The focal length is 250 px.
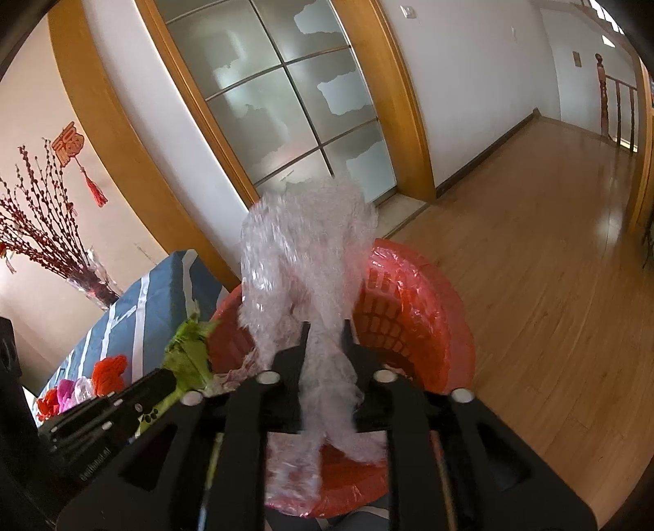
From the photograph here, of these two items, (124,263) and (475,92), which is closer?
(124,263)

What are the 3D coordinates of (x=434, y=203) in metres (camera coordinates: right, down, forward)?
(0.704, -0.404, 1.502)

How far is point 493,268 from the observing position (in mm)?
1011

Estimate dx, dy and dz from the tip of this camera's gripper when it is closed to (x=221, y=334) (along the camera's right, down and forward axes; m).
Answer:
(-0.129, 0.047, 0.151)

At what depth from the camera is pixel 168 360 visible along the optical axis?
0.476 feet

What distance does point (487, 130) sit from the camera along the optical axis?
1529 millimetres

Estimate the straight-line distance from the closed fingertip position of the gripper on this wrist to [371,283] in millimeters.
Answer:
185

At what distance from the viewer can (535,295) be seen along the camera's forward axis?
2.689 ft

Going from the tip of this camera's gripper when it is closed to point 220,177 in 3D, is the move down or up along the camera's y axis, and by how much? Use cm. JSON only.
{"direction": "up", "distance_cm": 36.0}

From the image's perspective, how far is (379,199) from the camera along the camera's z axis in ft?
5.430

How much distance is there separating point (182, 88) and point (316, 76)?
762 millimetres

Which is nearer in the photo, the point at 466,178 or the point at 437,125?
the point at 437,125

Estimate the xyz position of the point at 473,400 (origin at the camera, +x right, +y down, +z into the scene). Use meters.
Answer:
(0.048, 0.044, 0.064)

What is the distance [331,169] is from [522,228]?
1.159 meters

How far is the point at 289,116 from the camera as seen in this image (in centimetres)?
111.4

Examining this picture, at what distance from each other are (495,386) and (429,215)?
106.7cm

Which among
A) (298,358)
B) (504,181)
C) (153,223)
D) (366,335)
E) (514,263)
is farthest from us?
(504,181)

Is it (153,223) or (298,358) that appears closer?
(298,358)

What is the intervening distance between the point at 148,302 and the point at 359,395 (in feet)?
1.481

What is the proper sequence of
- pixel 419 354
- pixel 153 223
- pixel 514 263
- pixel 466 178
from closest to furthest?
1. pixel 419 354
2. pixel 153 223
3. pixel 514 263
4. pixel 466 178

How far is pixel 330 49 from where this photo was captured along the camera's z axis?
1.005 meters

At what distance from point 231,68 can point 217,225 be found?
2.518 feet

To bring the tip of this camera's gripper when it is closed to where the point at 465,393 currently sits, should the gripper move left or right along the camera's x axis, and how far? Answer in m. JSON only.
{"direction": "right", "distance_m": 0.046}

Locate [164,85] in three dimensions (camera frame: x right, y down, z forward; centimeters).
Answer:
(-55.0, -61.4, 55.4)

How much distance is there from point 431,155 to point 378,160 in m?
0.347

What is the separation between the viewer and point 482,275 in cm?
101.9

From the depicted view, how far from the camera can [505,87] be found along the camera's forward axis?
1.430 m
